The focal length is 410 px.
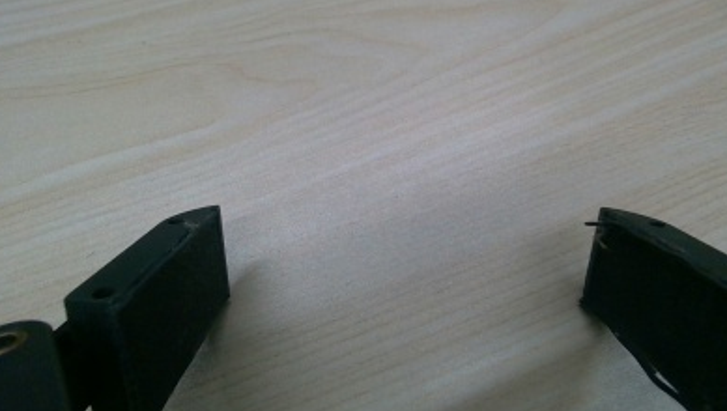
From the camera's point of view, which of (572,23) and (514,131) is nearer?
(514,131)

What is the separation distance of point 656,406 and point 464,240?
60mm

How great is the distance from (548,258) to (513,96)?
56 mm

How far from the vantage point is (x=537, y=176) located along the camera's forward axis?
0.12m

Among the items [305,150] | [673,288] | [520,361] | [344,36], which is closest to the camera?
[673,288]

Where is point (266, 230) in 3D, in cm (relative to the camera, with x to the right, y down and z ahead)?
(-2.7, 0.7, 11.5)

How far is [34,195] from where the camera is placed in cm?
12.1

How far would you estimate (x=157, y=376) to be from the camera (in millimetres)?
65

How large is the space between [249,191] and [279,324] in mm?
40

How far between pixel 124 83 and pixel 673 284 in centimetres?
16.2

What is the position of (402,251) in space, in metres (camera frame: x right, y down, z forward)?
(0.011, 0.013, 0.111)

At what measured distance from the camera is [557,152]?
0.404 feet

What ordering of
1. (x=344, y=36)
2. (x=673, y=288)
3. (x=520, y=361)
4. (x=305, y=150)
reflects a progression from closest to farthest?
(x=673, y=288) < (x=520, y=361) < (x=305, y=150) < (x=344, y=36)

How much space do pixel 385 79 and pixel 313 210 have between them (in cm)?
5.3

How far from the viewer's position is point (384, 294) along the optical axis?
10.7 cm

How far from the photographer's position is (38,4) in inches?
6.21

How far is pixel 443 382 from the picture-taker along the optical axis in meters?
0.10

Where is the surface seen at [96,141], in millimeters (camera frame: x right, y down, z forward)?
(-85, -20, 129)

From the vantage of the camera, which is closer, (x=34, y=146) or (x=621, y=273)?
(x=621, y=273)

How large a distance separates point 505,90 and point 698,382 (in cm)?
9.8

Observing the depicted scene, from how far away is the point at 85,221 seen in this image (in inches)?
4.61

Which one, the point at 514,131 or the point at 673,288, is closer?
the point at 673,288

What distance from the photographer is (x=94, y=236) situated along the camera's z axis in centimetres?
11.5
